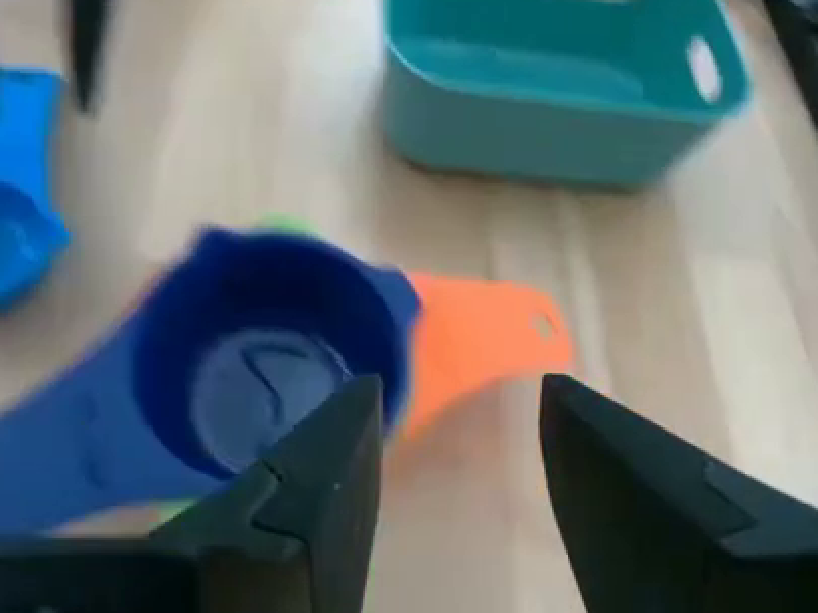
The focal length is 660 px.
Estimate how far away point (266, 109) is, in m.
0.298
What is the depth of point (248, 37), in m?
0.319
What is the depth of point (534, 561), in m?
0.217
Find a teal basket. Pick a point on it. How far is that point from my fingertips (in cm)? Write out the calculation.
Where the fingertips would meet: pixel (469, 414), depth ~ 10.9 cm
Teal basket: pixel (555, 65), depth ~ 34.1 cm
Ahead = object depth - fingertip depth = 34.1 - 10.9 = 23.2 cm
Right of the fingertips ~ 6.8 cm
Down from the fingertips ~ -14.3 cm
Straight-line distance = sqrt(ahead**2 + right**2 + down**2) = sqrt(23.2**2 + 6.8**2 + (-14.3)**2) = 28.1 cm
